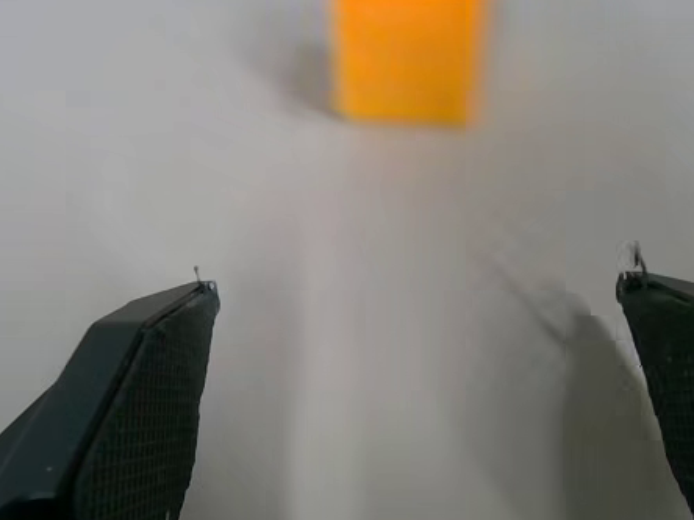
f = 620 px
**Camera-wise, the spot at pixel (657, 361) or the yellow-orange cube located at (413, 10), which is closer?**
the spot at pixel (657, 361)

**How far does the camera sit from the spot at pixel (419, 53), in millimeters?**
about 128mm

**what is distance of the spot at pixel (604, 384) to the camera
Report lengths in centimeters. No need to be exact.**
about 10cm

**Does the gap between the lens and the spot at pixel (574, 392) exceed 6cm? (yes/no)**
yes

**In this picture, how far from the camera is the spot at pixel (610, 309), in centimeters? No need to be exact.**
about 11cm

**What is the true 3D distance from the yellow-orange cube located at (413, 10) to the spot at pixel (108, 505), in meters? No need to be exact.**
about 0.10m

